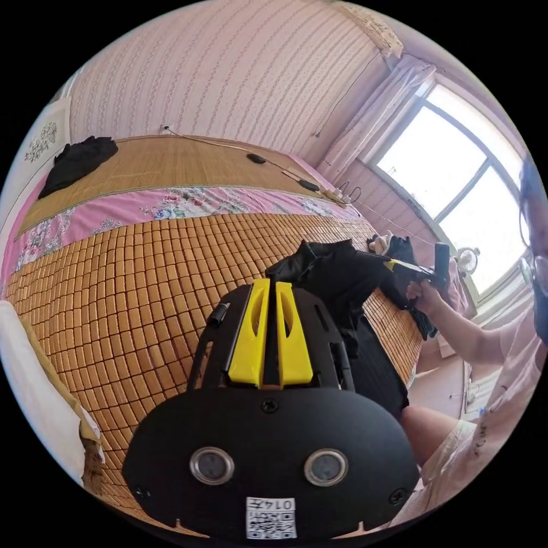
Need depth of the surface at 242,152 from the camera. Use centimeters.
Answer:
107.0
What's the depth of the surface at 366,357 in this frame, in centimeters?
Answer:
45.2
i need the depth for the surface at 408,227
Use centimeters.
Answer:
146.5
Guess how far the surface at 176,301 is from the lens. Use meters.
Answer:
0.322
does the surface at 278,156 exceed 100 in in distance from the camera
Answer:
No
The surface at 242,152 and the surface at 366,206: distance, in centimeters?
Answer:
163.1
